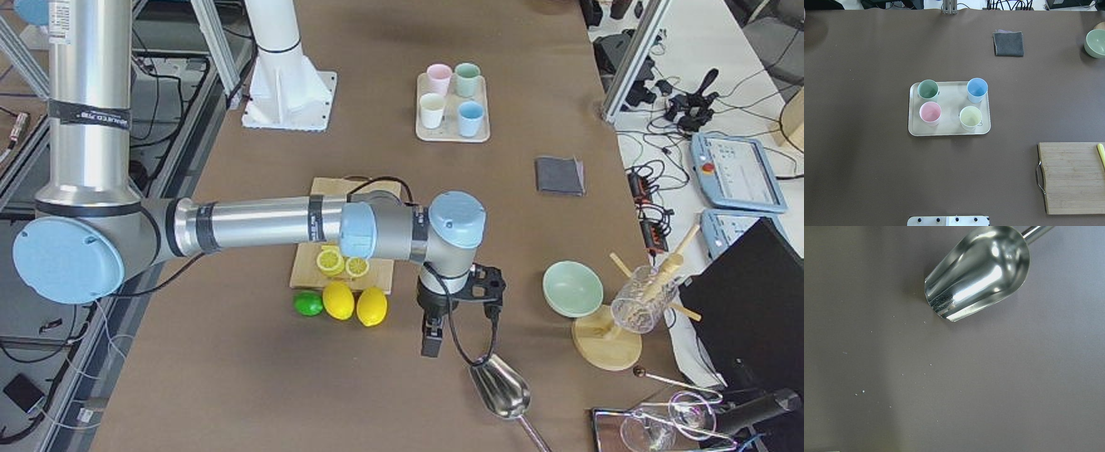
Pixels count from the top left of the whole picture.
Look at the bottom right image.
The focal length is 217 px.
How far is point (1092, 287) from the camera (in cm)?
34.6
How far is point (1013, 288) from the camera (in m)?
0.306
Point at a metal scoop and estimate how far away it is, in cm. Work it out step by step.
Pixel: (980, 271)
Edge pixels: (965, 237), (1014, 290)
Span in pixels = sqrt((1014 - 965)^2 + (290 - 237)^2) = 72 px
Actual span: about 9.9 cm
Distance = focal length * actual span / span in pixels = 217 * 9.9 / 72 = 29.8 cm
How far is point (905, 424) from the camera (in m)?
0.322
